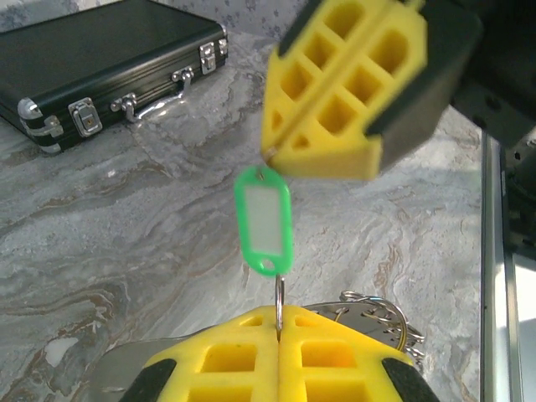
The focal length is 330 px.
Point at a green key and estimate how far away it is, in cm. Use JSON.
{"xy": [261, 190], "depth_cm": 11.6}
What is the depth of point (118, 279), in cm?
27.7
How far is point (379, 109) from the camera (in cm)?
9.5
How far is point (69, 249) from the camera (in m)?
0.294
